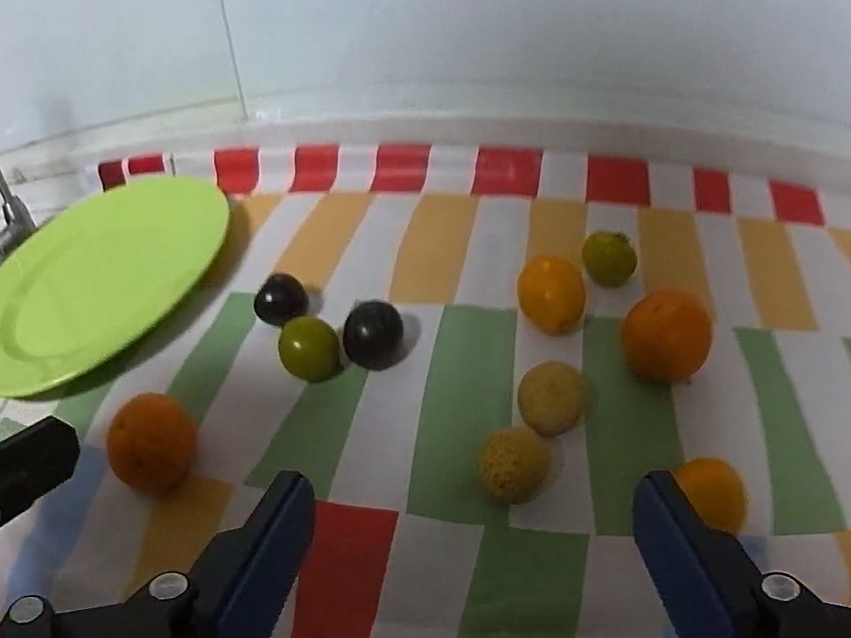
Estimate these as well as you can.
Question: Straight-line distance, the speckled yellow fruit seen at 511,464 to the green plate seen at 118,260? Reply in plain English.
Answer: Straight line: 12.0 inches.

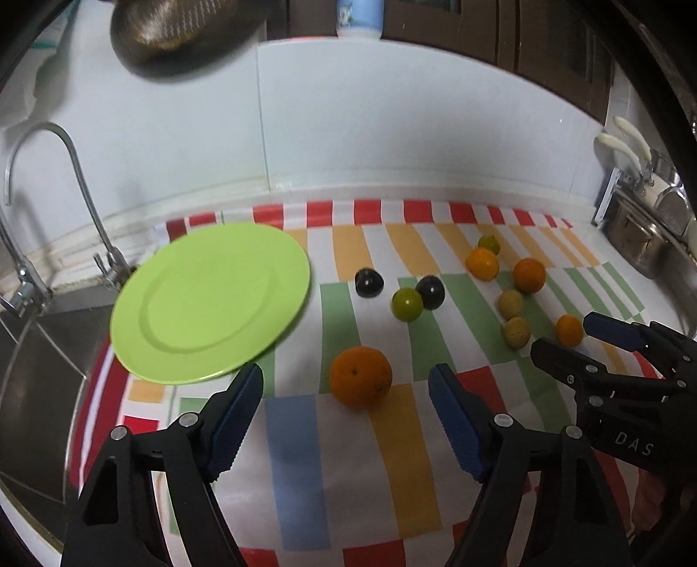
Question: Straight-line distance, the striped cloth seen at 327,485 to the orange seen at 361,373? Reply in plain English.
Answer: Straight line: 3.0 inches.

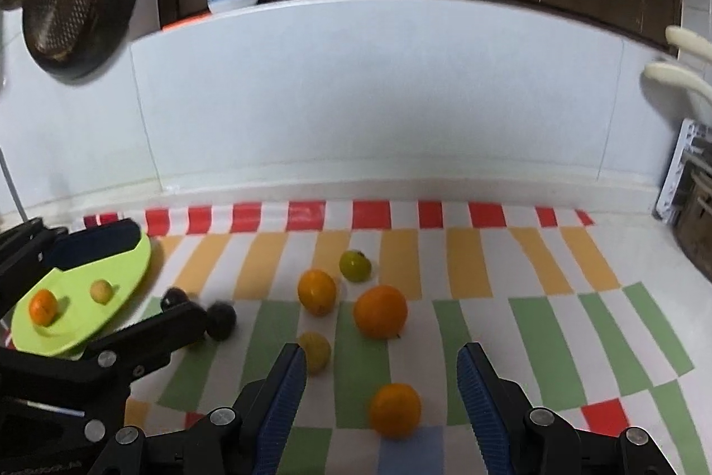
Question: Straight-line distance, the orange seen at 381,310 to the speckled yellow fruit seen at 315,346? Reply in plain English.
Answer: Straight line: 2.0 inches.

